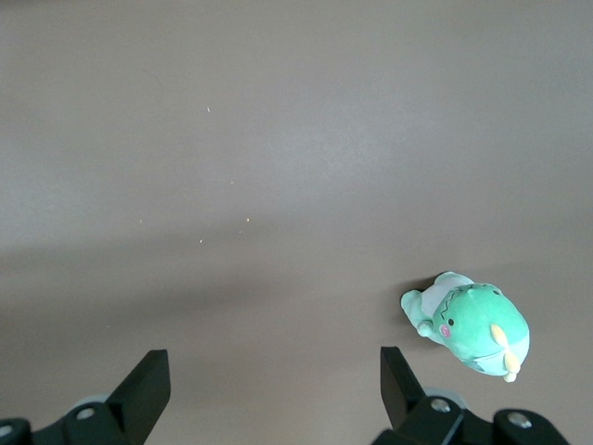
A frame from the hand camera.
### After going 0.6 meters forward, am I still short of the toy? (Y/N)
N

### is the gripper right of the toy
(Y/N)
N

